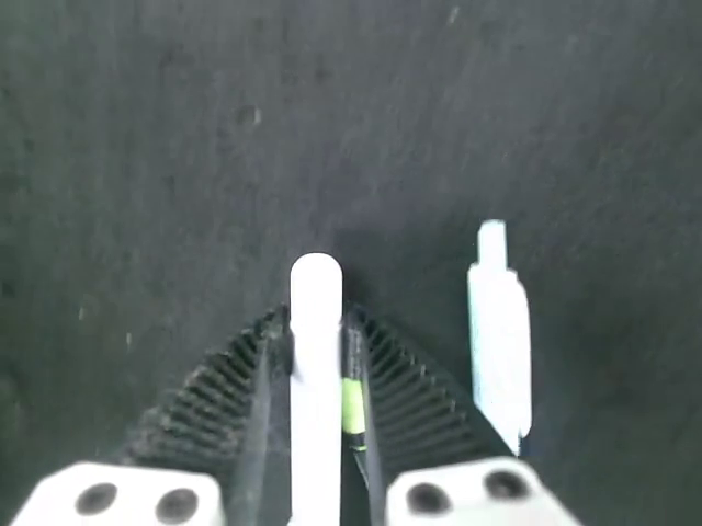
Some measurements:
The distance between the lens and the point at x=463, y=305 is 5.0 inches.
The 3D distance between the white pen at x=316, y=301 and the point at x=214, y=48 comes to 2.5 inches.
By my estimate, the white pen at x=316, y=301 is 4.7 inches from the camera.
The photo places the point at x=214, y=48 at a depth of 4.5 inches.
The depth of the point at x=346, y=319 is 4.9 inches.
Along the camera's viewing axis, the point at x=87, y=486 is 2.9 inches out.
